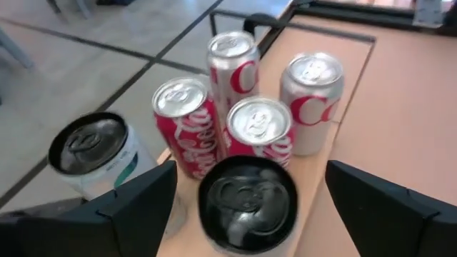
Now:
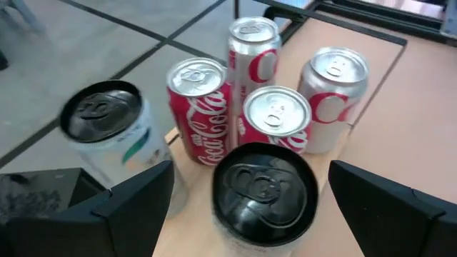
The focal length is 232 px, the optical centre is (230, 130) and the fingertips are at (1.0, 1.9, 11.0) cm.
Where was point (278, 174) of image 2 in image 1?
[260, 183]
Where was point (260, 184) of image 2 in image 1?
[244, 195]
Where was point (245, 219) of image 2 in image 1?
[232, 230]
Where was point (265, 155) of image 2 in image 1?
[247, 167]
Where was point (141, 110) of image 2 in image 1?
[126, 137]
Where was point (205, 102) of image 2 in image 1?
[190, 120]
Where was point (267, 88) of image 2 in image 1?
[246, 100]
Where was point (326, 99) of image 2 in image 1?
[307, 102]
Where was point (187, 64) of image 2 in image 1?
[169, 86]
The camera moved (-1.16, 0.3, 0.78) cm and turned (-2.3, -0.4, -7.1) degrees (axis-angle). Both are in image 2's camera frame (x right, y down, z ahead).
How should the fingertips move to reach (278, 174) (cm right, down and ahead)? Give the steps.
Match in image 1: (260, 183)
Lens distortion: small
Corrected for the turn = (260, 183) rotated by (2.3, 0.4, 7.1) degrees = (255, 177)
Parallax in x = 255 − 278 = -23 px
Pixels from centre = 255 − 230 = 25 px
Depth = (focal length × move right − pixels from centre × move ahead) ÷ parallax = (232 × (-1.16) − 25 × 0.78) ÷ (-23) = (-269.12 − 19.5) ÷ (-23) = -288.62 ÷ (-23) = 12.5 cm
Right of the camera = (x − centre x) × depth ÷ focal length = (278 − 230) × 12.5 ÷ 232 = 2.6 cm
Down from the camera = (y − centre y) × depth ÷ focal length = (174 − 130) × 12.5 ÷ 232 = 2.4 cm
From the fingertips = (right, down, depth) − fingertips = (2.6, 2.4, 12.5) − (1.0, 1.9, 11.0) = (1.6, 0.5, 1.5) cm
Between the fingers? maybe
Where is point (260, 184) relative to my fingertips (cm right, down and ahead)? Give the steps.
Match in image 1: (244, 195)
Lens distortion: small
Corrected for the turn = (244, 195) rotated by (2.3, 0.4, 7.1) degrees = (238, 186)
Parallax in x = 238 − 260 = -22 px
Pixels from centre = 238 − 230 = 8 px
Depth = (focal length × move right − pixels from centre × move ahead) ÷ parallax = (232 × (-1.16) − 8 × 0.78) ÷ (-22) = (-269.12 − 6.24) ÷ (-22) = -275.36 ÷ (-22) = 12.5 cm
Right of the camera = (x − centre x) × depth ÷ focal length = (260 − 230) × 12.5 ÷ 232 = 1.6 cm
Down from the camera = (y − centre y) × depth ÷ focal length = (184 − 130) × 12.5 ÷ 232 = 2.9 cm
From the fingertips = (right, down, depth) − fingertips = (1.6, 2.9, 12.5) − (1.0, 1.9, 11.0) = (0.6, 1.0, 1.5) cm
Between the fingers? maybe
